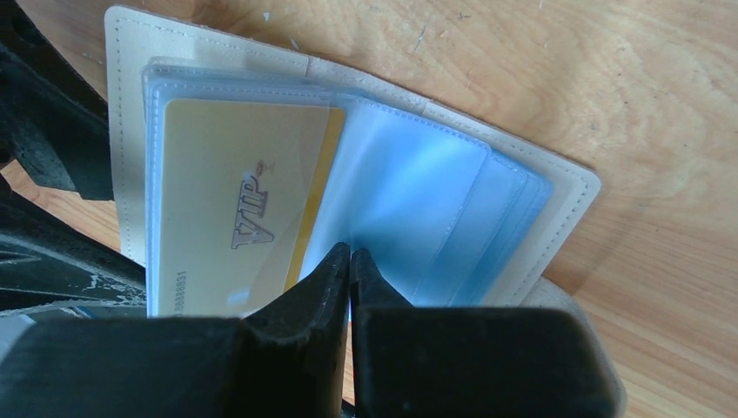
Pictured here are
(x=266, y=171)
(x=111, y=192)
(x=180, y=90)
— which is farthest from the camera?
(x=111, y=192)

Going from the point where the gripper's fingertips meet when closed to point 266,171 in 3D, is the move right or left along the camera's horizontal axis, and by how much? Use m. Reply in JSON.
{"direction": "left", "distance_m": 0.024}

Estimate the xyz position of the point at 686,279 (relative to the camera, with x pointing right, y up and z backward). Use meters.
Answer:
(0.099, -0.022, -0.114)

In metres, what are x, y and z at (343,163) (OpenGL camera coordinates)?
(-0.008, 0.015, -0.132)

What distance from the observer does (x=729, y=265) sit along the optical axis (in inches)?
4.26

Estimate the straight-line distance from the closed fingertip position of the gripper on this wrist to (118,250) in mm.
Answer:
164

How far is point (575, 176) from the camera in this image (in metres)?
0.114

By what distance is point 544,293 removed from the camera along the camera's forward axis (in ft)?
0.425

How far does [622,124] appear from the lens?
10.5cm

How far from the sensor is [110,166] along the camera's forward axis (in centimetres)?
13.6

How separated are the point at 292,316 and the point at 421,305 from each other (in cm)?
7.4

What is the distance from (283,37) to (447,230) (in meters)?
0.090

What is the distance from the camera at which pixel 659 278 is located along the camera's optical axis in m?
0.117

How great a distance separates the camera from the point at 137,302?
0.402 feet

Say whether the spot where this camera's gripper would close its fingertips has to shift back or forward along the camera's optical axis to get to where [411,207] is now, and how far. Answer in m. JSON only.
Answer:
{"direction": "back", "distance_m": 0.020}

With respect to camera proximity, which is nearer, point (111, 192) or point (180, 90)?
point (180, 90)

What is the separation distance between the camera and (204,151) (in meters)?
0.100

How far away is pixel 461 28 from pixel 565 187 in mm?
58

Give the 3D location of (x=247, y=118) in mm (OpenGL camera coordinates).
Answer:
(-32, 24, -103)

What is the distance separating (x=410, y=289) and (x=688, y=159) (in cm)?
9.3

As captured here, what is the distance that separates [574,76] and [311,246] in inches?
4.13

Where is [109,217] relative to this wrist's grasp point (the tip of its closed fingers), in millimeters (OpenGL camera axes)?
(-145, 12, -69)

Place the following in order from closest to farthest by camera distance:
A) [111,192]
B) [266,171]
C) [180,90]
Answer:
[180,90] → [266,171] → [111,192]

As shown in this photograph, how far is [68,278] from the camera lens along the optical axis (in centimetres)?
11.1

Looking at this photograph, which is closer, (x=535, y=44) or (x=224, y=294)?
(x=535, y=44)

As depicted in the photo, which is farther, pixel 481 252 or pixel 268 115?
pixel 481 252

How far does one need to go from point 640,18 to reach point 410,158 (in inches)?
2.79
